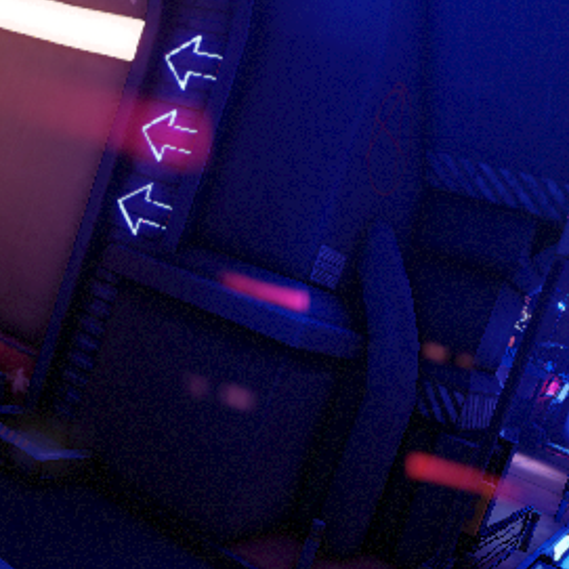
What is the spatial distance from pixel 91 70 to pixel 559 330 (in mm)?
49840

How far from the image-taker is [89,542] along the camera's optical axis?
9.81 m

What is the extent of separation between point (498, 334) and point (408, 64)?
5.81 metres

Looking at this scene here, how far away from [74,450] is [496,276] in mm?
8691

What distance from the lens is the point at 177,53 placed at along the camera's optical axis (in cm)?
1360

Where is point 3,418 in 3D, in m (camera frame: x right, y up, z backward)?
(-5.26, -2.63, -13.10)

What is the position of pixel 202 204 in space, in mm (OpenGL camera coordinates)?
(-1410, 1359, -12675)

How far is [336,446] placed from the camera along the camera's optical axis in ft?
40.0

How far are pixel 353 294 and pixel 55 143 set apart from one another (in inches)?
300

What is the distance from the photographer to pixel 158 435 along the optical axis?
38.5 feet

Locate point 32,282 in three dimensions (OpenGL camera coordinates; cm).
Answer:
(-539, -7, -1539)

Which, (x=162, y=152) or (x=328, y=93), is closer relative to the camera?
(x=328, y=93)

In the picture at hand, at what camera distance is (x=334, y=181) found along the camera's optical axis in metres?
11.3

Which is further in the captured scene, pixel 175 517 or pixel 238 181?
pixel 238 181

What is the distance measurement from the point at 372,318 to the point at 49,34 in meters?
10.3

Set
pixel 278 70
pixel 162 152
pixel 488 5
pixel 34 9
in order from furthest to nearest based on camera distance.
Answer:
pixel 34 9 > pixel 162 152 > pixel 278 70 > pixel 488 5

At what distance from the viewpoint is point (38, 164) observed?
15841mm

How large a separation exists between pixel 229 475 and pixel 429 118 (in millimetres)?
7543

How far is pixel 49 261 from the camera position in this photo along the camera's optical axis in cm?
1524

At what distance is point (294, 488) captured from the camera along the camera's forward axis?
40.1ft

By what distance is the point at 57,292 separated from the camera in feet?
49.1

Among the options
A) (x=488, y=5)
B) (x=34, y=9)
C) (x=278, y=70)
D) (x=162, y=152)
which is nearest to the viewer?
(x=488, y=5)
